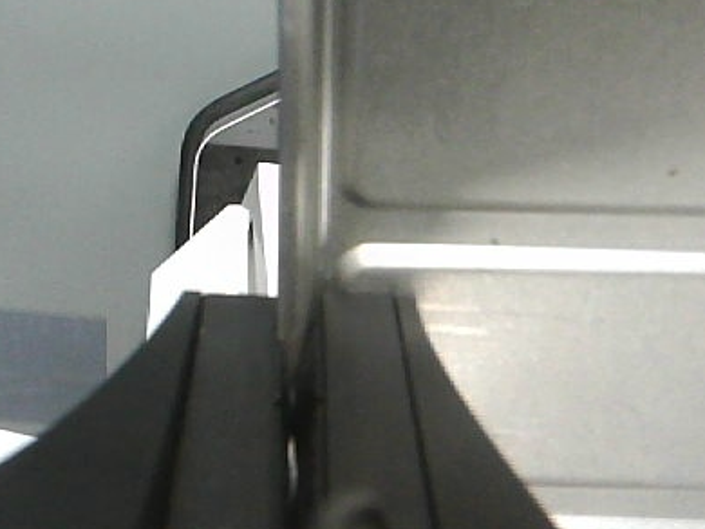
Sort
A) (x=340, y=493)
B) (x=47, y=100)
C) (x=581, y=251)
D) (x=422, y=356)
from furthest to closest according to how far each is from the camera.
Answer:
(x=47, y=100) → (x=581, y=251) → (x=422, y=356) → (x=340, y=493)

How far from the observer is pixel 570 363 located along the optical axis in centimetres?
14.2

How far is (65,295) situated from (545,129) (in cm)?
101.5

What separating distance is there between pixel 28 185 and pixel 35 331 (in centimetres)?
25.9

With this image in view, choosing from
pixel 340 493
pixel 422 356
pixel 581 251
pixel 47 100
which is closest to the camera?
pixel 340 493

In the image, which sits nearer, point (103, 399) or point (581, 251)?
point (103, 399)

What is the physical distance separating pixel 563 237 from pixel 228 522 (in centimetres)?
7.6

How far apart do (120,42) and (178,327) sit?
832 millimetres

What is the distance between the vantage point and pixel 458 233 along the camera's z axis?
0.424 ft

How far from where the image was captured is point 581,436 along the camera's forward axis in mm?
150

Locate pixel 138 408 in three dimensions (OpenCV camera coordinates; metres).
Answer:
(-0.021, 0.014, 0.087)

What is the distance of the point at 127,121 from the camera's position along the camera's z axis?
3.053ft

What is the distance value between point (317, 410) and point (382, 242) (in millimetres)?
39

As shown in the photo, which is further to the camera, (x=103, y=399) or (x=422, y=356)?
(x=422, y=356)

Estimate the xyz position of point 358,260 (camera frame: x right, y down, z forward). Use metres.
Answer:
(0.001, -0.001, 0.127)

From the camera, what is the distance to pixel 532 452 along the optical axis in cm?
15.0

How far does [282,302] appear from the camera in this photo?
11.5 centimetres

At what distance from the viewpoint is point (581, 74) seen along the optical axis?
4.70 inches

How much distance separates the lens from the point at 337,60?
0.112 m

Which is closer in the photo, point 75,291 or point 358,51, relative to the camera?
point 358,51

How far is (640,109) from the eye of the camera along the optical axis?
4.86 inches

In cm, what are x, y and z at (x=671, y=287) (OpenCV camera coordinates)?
(4.7, 0.3, 13.8)
